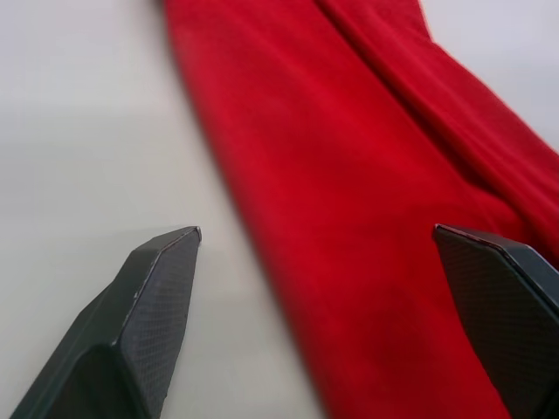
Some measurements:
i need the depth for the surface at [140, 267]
The z-distance from the camera to the surface at [140, 267] is 6.9 centimeters.
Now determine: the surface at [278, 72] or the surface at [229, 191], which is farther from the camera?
Comparing how far the surface at [278, 72] and the surface at [229, 191] are from the camera, the farther is the surface at [278, 72].
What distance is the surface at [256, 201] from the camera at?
The surface at [256, 201] appears at a camera distance of 10.8 centimeters.
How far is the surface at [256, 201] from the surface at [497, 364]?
A straight line from the surface at [256, 201] to the surface at [497, 364] would be 7.4 centimeters long.
